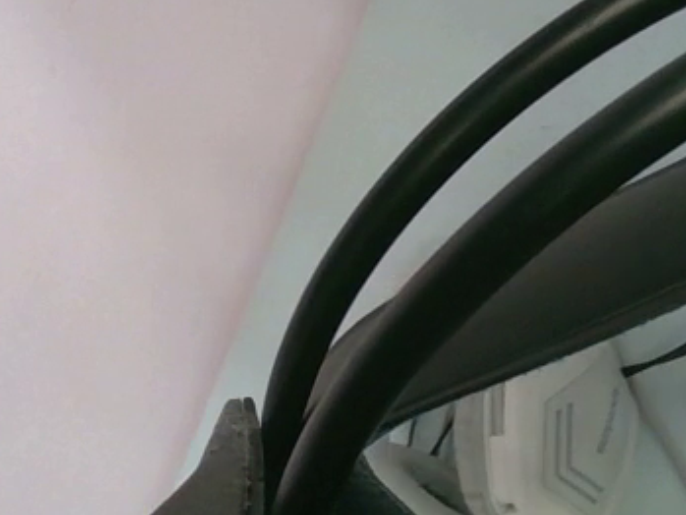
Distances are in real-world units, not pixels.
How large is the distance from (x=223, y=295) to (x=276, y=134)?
0.14 metres

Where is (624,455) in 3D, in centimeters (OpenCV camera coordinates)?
(13.7, 9.7, 41.2)

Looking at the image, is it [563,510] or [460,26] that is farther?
[460,26]

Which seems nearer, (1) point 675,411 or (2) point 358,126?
(1) point 675,411

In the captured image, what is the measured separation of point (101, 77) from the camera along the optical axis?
61.8 cm

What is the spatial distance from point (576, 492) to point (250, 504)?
0.33 metres

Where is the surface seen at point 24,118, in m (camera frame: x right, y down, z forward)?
(-0.225, -0.097, 0.594)

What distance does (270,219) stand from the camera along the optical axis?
733 millimetres

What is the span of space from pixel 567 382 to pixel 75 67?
0.41 meters

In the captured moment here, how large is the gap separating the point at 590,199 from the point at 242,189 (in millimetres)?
641

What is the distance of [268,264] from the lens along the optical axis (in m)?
0.72

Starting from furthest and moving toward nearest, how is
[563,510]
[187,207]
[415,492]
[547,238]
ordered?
1. [187,207]
2. [415,492]
3. [563,510]
4. [547,238]

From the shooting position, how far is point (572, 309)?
97mm

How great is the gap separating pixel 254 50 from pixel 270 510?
61.8 centimetres

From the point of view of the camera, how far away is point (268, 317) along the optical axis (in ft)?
2.31

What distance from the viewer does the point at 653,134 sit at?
80 mm

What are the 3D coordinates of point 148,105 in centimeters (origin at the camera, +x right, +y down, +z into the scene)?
(-14.8, -11.5, 64.5)

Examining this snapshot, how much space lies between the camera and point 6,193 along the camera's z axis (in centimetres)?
60.0

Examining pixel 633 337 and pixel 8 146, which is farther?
pixel 8 146

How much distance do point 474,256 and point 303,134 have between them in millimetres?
657

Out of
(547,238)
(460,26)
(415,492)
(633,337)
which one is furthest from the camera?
(460,26)

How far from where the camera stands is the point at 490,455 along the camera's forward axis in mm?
393

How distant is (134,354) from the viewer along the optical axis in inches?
27.32
